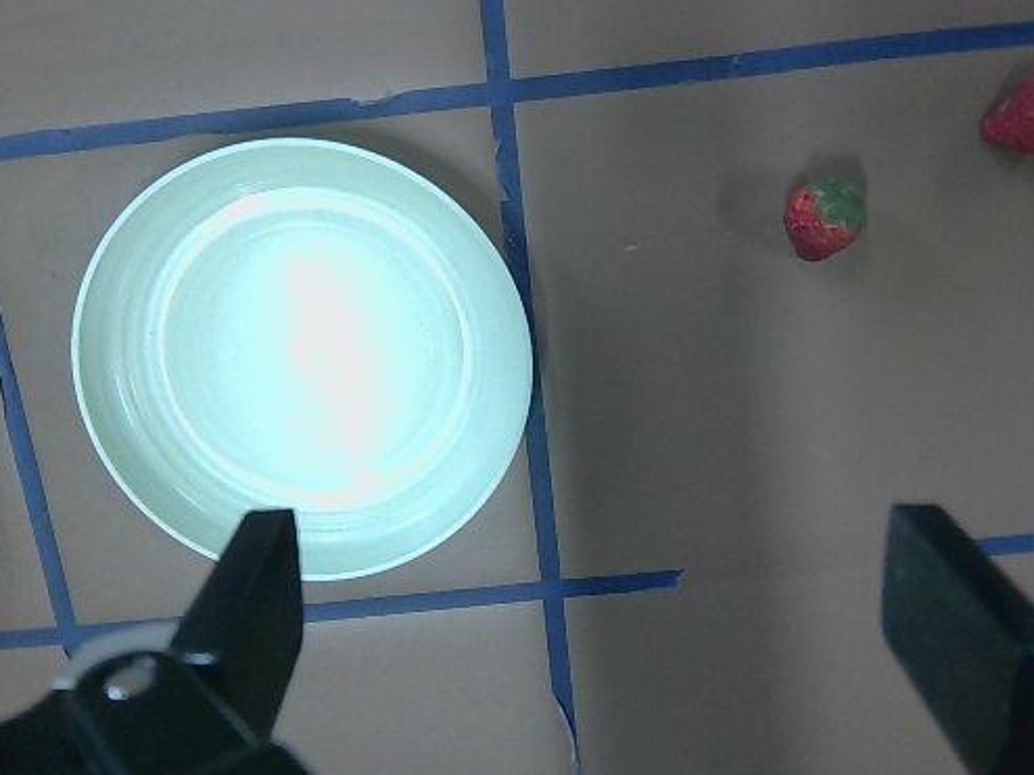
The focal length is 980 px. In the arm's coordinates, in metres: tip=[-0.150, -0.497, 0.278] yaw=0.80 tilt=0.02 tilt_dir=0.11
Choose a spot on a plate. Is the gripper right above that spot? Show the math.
Plate: pixel (301, 339)
Where the gripper would land: (552, 248)
Error right in the image ≈ -0.112 m
Error up in the image ≈ -0.038 m
Image right, in the arm's axes = (cos(yaw), sin(yaw)) = (cos(0.80), sin(0.80)) = (0.697, 0.717)
Image up, in the arm's axes = (-sin(yaw), cos(yaw)) = (-0.717, 0.697)
Move = error right · image right + error up · image up = -0.112 · (0.697, 0.717) + (-0.038) · (-0.717, 0.697) = (-0.051, -0.107) m
Target = tip + move = (-0.150, -0.497) + (-0.051, -0.107) = (-0.201, -0.604) m
Length of the move = √((-0.051)² + (-0.107)²) = 0.119 m
Lined up (within 0.02 m)? 0.119 ≥ 0.02, so no
